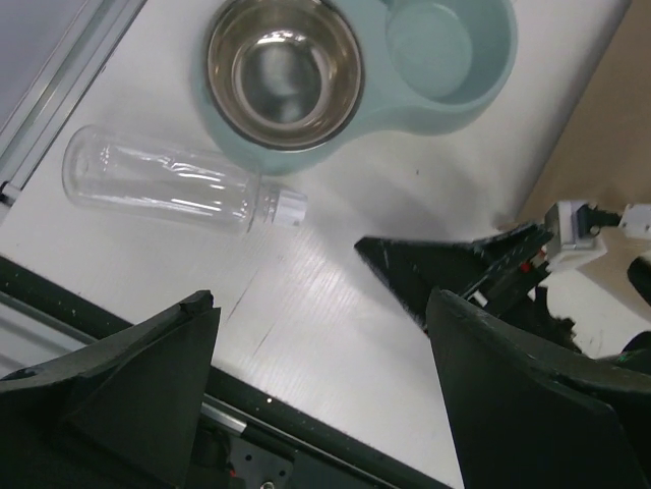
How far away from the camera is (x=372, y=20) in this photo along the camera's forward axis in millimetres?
332

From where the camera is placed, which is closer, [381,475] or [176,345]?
[176,345]

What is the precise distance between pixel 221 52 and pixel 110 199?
161 millimetres

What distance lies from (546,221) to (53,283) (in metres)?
0.42

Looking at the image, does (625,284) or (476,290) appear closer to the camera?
(476,290)

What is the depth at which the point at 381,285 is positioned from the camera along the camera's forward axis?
0.41 m

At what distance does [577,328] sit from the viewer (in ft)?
1.54

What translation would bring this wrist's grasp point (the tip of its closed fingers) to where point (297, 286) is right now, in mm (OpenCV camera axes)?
(-28, 18, 247)

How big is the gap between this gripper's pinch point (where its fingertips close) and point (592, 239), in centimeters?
21.4

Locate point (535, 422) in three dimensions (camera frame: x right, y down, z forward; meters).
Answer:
(0.038, 0.032, 0.073)

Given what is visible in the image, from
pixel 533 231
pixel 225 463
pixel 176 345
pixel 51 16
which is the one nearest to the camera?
pixel 176 345

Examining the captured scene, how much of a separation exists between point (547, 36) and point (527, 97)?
68 mm

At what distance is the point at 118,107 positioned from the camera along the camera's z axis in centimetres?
34.8

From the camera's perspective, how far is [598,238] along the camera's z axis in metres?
0.27

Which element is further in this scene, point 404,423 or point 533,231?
point 404,423

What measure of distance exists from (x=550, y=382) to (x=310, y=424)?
0.39m

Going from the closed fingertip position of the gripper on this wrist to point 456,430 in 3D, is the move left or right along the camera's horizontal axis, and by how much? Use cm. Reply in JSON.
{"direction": "right", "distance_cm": 4.0}

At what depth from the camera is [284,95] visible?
1.180 ft

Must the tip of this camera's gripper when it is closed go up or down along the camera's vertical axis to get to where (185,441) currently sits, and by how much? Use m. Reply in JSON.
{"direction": "down", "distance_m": 0.038}

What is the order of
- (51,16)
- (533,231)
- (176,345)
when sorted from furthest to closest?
1. (51,16)
2. (533,231)
3. (176,345)

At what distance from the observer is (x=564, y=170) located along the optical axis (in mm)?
405

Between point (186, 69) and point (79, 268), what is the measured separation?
7.97 inches

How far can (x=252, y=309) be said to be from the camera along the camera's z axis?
1.280 ft

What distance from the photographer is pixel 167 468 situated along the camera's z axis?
0.10 m

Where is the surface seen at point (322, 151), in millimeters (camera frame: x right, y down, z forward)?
(-4, -87, 350)

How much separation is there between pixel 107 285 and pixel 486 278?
0.32 meters

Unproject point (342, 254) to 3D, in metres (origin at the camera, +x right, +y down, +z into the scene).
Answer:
(0.014, 0.003, 0.403)
